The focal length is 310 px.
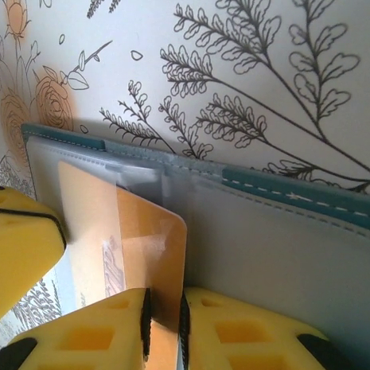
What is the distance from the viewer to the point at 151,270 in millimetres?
92

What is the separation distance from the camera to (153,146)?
0.287ft

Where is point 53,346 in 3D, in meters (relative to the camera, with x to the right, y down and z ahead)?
(-0.025, 0.031, 0.058)

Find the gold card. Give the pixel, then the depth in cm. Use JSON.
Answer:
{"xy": [144, 239], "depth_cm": 9.1}

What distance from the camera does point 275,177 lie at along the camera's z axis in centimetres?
6.6

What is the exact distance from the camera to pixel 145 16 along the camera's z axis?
0.07 m

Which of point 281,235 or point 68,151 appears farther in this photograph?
point 68,151

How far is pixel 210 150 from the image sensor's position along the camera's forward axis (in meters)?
0.07

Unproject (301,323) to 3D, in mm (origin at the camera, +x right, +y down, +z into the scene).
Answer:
(25, 30, 69)

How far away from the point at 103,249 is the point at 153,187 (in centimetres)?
4.0

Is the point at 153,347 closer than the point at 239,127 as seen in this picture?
No

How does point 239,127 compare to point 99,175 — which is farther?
point 99,175

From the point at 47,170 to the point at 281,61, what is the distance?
0.328 ft

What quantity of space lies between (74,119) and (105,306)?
0.07 m

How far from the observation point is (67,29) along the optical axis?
0.313ft

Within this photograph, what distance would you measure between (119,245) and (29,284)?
0.116 ft

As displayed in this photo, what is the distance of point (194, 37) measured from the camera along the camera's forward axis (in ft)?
0.22

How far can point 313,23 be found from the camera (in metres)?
0.05
